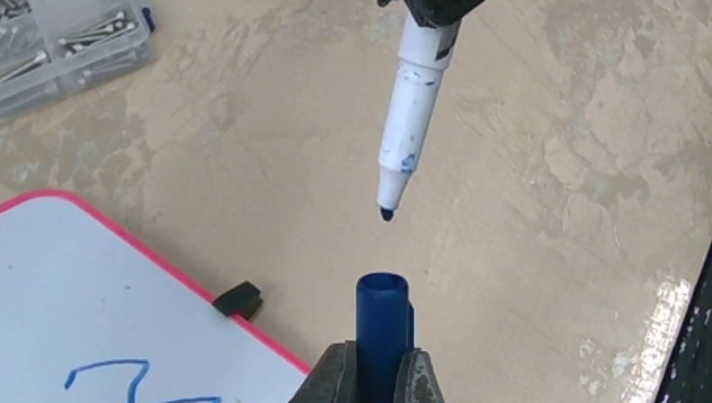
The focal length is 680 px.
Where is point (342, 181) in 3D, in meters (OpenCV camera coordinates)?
(-0.009, -0.014, 0.482)

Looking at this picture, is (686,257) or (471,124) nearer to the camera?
(686,257)

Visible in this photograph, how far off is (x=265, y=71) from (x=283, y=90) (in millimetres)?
21

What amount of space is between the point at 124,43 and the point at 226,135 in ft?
0.315

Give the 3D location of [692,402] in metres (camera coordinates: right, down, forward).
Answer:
(0.215, 0.128, 0.404)

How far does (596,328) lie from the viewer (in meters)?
0.431

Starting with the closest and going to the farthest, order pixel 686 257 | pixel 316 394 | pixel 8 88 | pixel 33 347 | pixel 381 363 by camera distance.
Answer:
pixel 316 394 < pixel 381 363 < pixel 33 347 < pixel 686 257 < pixel 8 88

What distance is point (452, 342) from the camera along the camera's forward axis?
434mm

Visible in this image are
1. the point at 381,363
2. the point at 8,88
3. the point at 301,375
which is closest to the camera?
the point at 381,363

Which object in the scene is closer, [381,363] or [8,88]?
[381,363]

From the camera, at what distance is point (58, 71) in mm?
492

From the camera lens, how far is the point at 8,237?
41.8cm

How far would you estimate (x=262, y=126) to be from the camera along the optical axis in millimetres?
502

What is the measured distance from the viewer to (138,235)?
1.562 feet

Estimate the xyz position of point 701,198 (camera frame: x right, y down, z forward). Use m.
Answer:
(0.246, -0.003, 0.459)

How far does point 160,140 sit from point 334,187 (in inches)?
5.17

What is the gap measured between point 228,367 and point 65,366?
0.085 m

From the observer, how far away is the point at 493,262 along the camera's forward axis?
0.452 meters

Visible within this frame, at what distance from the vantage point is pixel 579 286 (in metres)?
0.442

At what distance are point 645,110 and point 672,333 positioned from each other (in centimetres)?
16.7

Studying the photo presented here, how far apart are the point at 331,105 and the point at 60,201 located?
19.3cm

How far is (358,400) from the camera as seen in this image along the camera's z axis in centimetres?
12.7

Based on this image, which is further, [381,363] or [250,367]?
[250,367]
